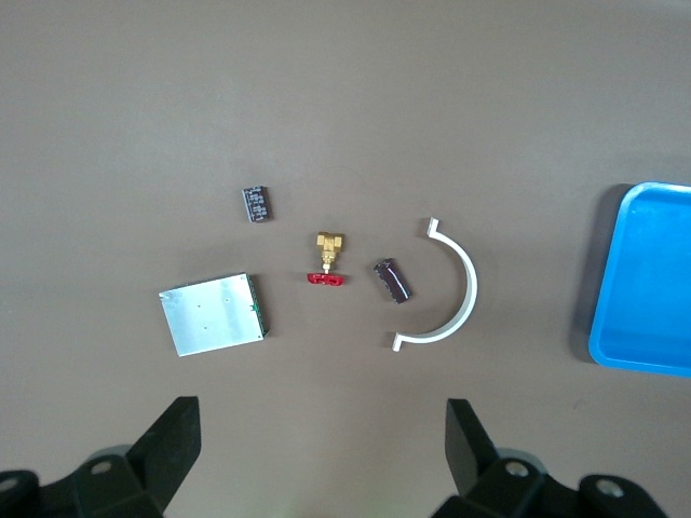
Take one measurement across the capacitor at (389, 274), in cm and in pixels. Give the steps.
Physical span: about 6.7 cm
Edge pixels: (381, 260), (404, 301)
Span in pixels = sqrt((404 - 381)^2 + (301 - 260)^2) = 47 px
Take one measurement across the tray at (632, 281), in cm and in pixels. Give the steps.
Physical span: about 26.2 cm
Edge pixels: (639, 185), (639, 370)
Span in pixels = 370 - 185 = 185 px
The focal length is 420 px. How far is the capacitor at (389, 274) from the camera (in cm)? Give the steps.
Depth = focal length * physical span / span in pixels = 420 * 6.7 / 47 = 59.9 cm
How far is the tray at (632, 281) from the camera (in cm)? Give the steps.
Depth = focal length * physical span / span in pixels = 420 * 26.2 / 185 = 59.5 cm
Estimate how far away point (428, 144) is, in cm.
57.9
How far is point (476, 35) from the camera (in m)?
0.554
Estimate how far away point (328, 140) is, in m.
0.583
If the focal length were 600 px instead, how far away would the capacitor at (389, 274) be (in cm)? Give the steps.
Depth = focal length * physical span / span in pixels = 600 * 6.7 / 47 = 85.5 cm
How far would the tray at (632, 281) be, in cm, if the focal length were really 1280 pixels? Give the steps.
Depth = focal length * physical span / span in pixels = 1280 * 26.2 / 185 = 181.3 cm
